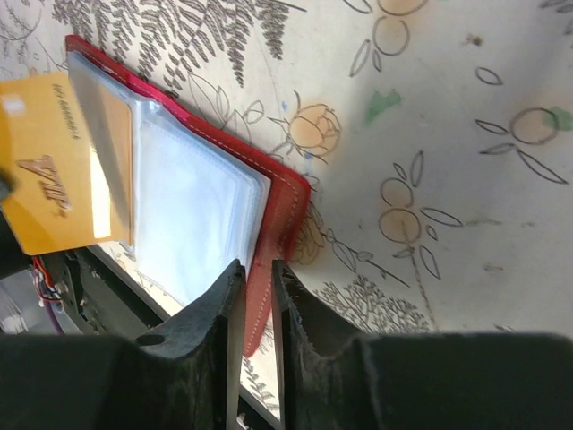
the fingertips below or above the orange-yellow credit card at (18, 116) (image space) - below
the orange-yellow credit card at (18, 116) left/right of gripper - left
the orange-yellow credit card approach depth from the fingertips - 64 mm
